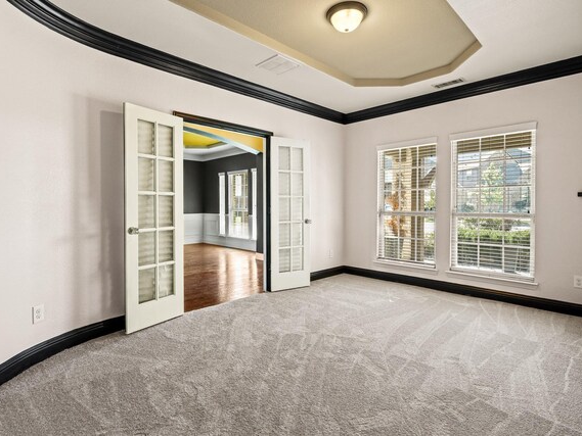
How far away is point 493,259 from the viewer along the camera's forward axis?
166 inches

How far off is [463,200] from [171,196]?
3676 mm

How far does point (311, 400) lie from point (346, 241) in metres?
3.87

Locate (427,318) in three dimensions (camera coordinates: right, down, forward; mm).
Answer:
(1429, 1055, 3526)

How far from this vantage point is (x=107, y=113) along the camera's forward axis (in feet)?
9.71

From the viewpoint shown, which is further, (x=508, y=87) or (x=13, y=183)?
(x=508, y=87)

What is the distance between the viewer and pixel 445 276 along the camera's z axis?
15.1 feet

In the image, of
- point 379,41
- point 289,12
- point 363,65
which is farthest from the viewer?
point 363,65

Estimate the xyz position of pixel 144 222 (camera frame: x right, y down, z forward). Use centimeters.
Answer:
(-140, 4, 314)

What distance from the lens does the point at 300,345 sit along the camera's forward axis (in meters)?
2.81

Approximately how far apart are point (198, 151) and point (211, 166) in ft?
2.55

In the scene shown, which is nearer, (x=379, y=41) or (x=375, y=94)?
(x=379, y=41)

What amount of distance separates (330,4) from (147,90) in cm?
189

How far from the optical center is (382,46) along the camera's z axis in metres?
3.45

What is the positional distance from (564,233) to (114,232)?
4.68m

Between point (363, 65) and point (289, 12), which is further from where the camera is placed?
point (363, 65)

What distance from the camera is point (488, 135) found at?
419 centimetres

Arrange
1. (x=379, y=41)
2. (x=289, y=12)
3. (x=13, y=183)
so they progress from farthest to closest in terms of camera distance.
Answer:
(x=379, y=41), (x=289, y=12), (x=13, y=183)

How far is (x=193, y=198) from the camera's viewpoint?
10133 millimetres

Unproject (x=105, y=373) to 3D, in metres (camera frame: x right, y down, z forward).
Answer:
(-1.30, 1.09, 2.29)

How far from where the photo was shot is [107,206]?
2.98 meters

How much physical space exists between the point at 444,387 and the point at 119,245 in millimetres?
2884

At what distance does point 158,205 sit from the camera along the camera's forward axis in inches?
125
